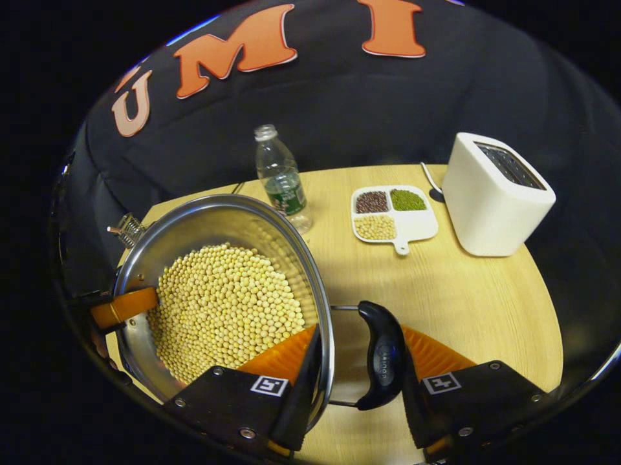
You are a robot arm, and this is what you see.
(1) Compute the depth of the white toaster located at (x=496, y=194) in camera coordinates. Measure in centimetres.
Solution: I'd estimate 18 centimetres.
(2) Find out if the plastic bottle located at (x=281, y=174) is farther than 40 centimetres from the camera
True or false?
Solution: false
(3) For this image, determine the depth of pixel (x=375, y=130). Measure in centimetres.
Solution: I'd say 50 centimetres.
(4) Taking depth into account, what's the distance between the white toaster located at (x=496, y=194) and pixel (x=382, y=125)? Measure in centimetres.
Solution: Around 42 centimetres, point to point.
